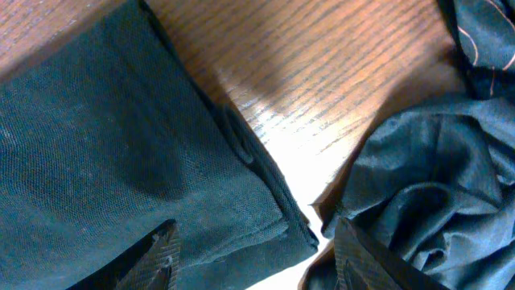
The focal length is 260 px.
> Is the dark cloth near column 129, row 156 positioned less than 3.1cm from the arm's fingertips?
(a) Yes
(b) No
(b)
